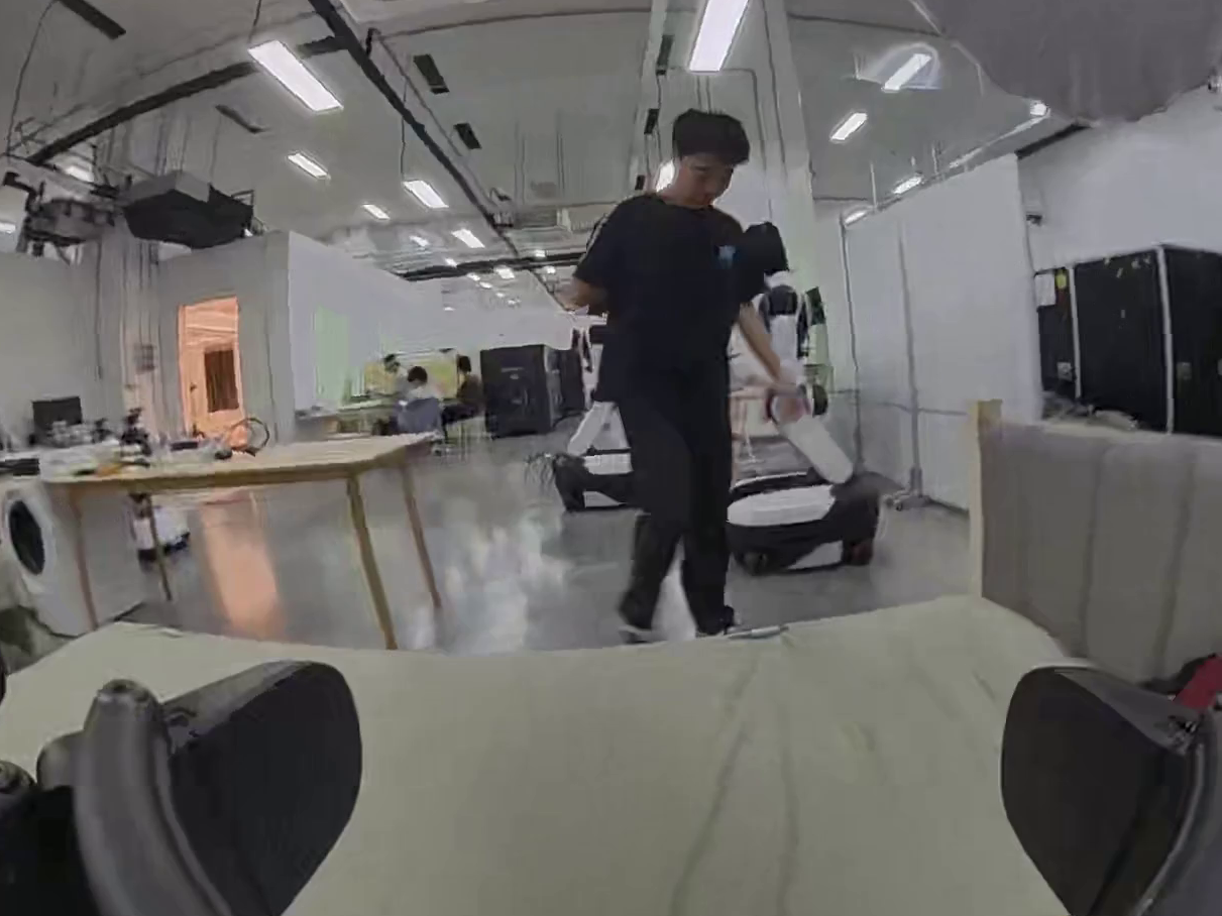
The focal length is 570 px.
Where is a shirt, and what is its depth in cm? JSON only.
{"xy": [666, 266], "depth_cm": 159.3}
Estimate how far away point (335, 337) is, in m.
6.950
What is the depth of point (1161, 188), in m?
4.751
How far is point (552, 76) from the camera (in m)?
6.889
